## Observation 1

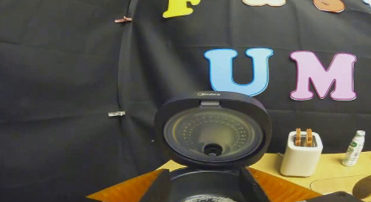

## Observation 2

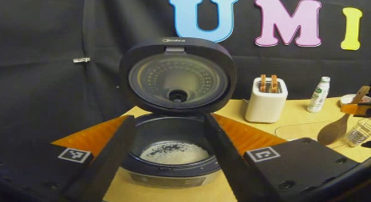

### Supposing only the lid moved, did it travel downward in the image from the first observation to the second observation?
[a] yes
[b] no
b

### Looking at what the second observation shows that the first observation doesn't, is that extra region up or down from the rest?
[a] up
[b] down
b

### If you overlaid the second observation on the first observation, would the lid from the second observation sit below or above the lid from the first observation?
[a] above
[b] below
a

